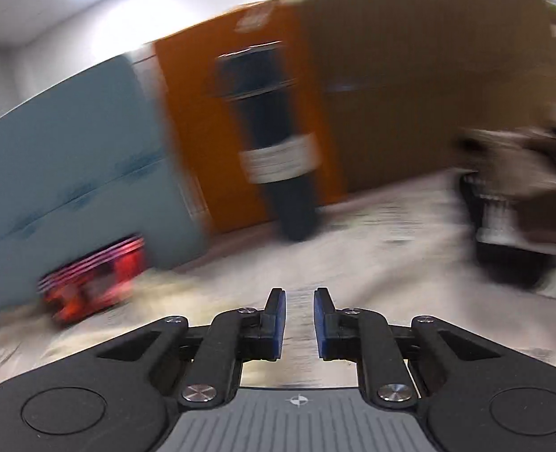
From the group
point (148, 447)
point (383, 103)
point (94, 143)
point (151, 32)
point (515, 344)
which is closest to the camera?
point (148, 447)

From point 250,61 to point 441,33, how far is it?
0.25 m

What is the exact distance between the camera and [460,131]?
0.39 metres

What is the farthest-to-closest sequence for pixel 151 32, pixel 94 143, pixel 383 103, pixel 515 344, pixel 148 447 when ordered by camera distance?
pixel 151 32 > pixel 383 103 > pixel 94 143 > pixel 515 344 > pixel 148 447

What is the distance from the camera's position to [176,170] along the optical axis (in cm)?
38.8

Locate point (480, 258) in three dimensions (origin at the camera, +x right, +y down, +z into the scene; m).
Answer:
(0.156, 0.027, 0.223)

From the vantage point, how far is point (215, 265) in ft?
1.28

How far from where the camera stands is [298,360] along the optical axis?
214mm

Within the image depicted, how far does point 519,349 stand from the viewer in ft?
0.52

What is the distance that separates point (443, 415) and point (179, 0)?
13.392 feet

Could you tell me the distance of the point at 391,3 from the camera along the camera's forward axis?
0.33 metres

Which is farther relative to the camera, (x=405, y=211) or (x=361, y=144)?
(x=361, y=144)

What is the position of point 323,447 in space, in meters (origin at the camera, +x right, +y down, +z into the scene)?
(0.006, 0.034, 0.043)

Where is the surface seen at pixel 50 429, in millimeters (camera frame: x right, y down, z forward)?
(-39, 34, 38)

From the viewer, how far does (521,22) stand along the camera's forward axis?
0.30m

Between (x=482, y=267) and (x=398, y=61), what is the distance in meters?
0.27

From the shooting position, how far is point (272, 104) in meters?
0.32

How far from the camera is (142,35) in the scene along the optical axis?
3109 millimetres

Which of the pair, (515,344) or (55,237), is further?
(55,237)

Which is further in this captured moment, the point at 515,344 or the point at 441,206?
the point at 441,206

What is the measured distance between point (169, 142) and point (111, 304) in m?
0.21

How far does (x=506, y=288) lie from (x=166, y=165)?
0.37 metres

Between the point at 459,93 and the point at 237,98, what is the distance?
286mm
